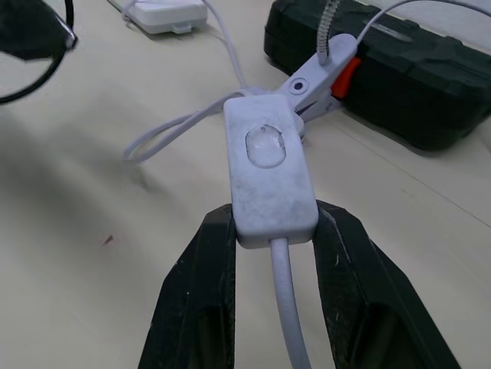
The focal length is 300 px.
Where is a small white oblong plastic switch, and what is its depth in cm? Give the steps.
Position in the image: (273, 197)
Edges: (229, 175), (306, 165)
Apparent size = sqrt((306 - 229)^2 + (175 - 165)^2) = 78 px
Real size: about 2.4 cm
Depth = focal length * real size / apparent size = 300 * 2.4 / 78 = 9.2 cm
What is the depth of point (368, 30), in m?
0.287
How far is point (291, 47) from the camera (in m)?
0.335
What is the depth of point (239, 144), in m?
0.097
